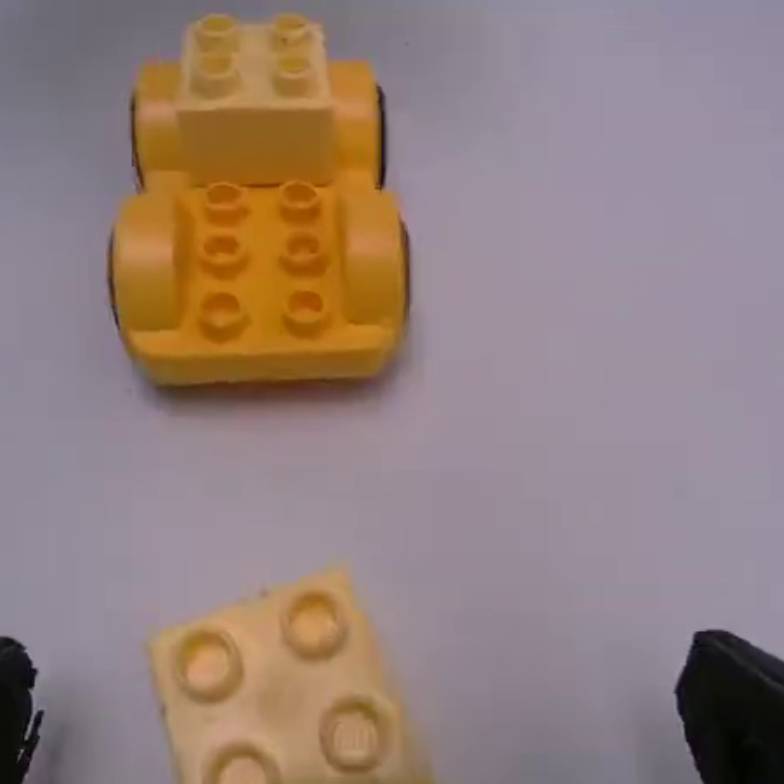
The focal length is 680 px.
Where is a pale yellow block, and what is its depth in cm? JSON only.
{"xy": [290, 729], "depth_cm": 9.4}
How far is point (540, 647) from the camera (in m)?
0.12
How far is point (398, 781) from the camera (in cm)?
9.1
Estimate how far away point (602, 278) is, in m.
0.17
